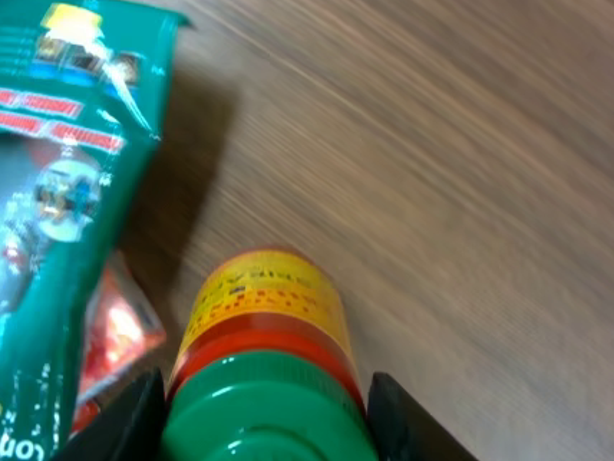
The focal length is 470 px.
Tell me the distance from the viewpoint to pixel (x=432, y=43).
That's 22.8 centimetres.
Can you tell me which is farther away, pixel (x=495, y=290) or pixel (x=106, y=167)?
It's pixel (x=495, y=290).
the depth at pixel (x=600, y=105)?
23.3 centimetres or so.
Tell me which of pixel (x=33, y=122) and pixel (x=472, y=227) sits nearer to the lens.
It's pixel (x=33, y=122).
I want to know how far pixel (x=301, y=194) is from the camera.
It's about 22.8 centimetres away.
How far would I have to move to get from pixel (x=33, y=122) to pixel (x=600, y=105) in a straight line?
Somewhere around 25.7 centimetres.
